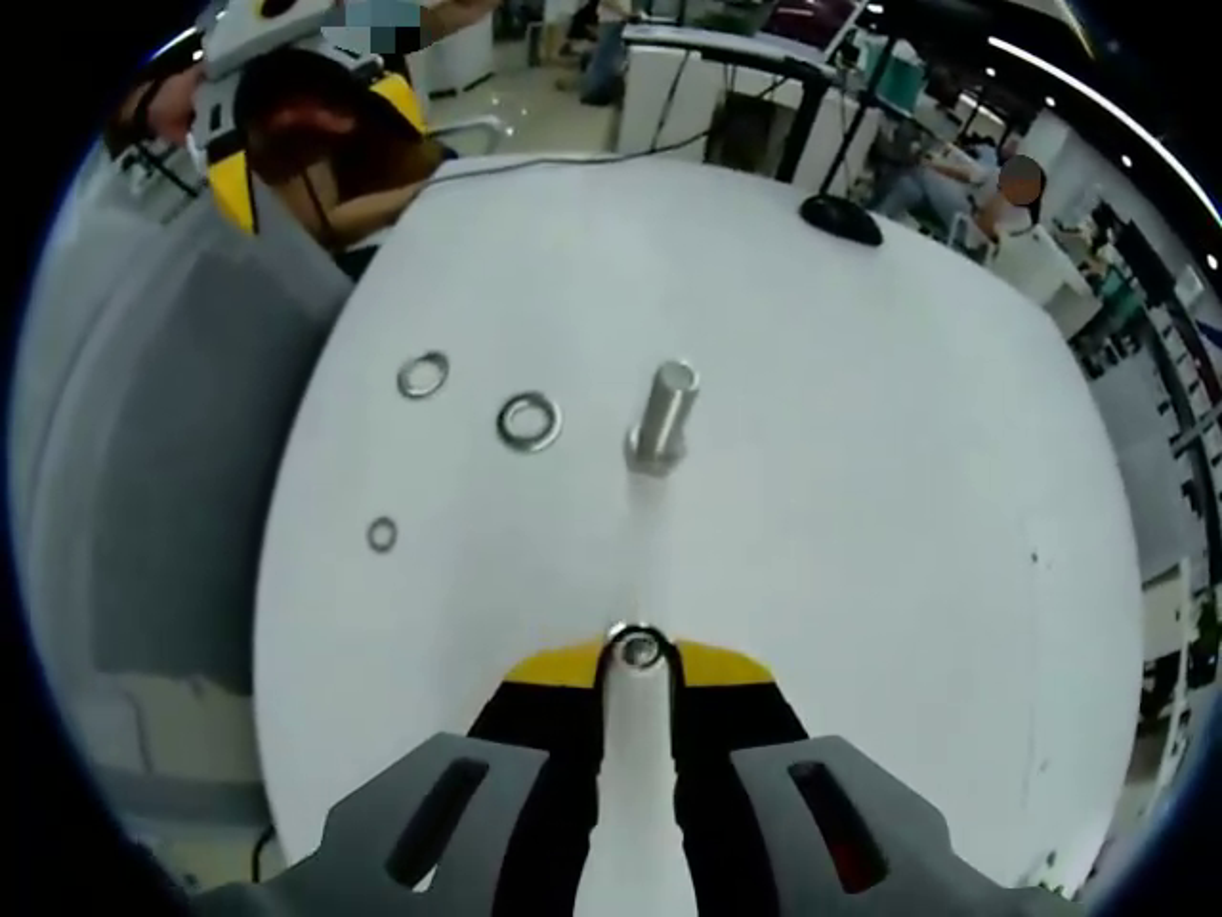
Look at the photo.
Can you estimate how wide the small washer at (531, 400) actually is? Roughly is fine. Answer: It measures about 4 cm.
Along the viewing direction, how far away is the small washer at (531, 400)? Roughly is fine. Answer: 23 cm, roughly.
